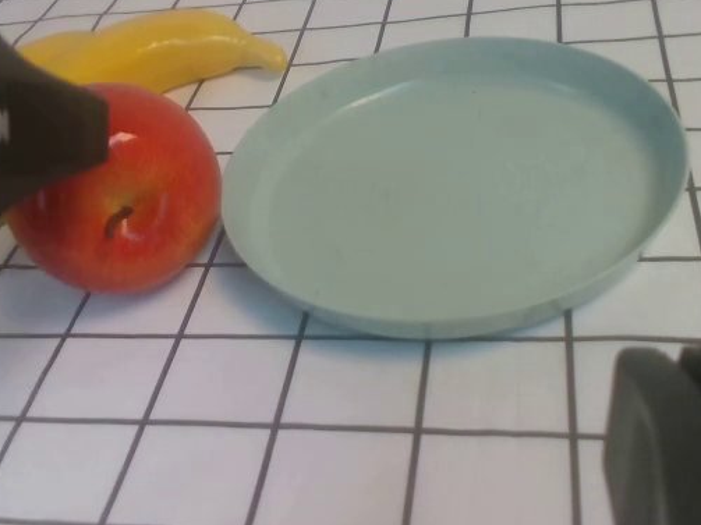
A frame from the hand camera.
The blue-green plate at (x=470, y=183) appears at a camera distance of 36.5 cm.
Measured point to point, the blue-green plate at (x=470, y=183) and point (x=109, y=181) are 15.0 cm apart.
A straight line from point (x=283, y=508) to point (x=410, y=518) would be 4.1 cm long.
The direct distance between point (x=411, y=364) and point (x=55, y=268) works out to 13.8 cm.
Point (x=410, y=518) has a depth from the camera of 25.6 cm.
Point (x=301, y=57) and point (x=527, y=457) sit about 29.9 cm from each other.
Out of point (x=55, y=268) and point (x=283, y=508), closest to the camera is point (x=283, y=508).
